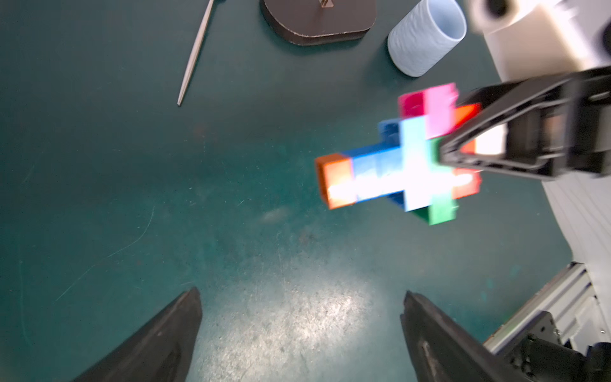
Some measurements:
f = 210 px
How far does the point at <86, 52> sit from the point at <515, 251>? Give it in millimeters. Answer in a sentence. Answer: The vector from the point at <515, 251> to the point at <86, 52> has a length of 740 millimeters.
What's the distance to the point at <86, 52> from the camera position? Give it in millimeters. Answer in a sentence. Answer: Looking through the camera, the point at <86, 52> is about 238 millimeters away.
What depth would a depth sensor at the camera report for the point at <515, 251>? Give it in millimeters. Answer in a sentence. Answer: The photo places the point at <515, 251> at a depth of 426 millimeters.
